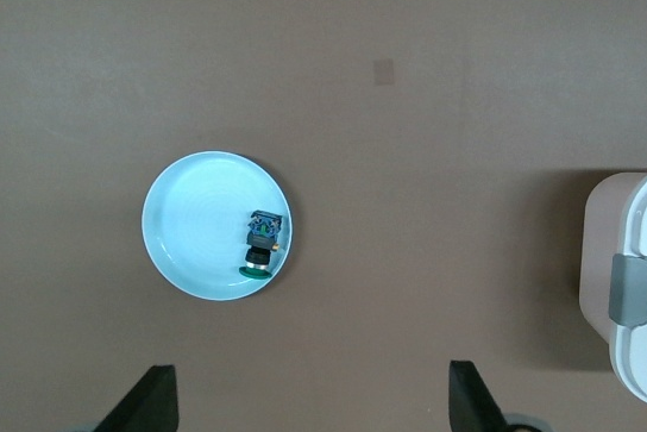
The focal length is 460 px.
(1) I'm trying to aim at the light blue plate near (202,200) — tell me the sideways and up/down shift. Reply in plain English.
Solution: Needs 6.5 inches left and 0.9 inches up to point at the light blue plate.
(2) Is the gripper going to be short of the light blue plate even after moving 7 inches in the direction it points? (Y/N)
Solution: Y
